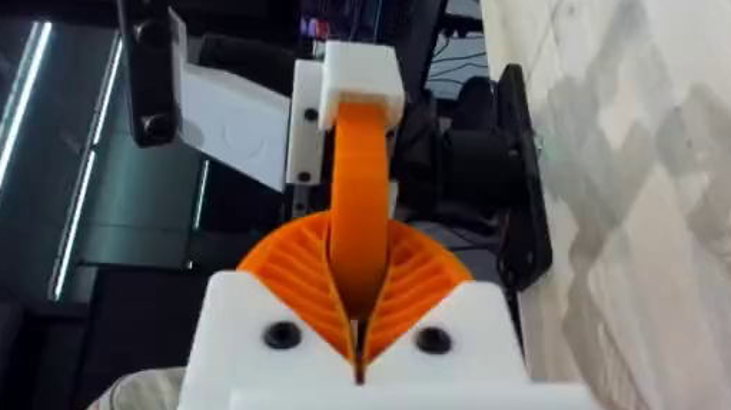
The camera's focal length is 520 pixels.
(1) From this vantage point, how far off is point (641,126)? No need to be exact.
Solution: 30 cm
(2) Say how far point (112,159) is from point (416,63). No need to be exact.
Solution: 262 cm
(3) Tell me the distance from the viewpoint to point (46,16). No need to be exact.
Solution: 289 cm
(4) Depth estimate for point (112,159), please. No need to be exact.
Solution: 309 cm
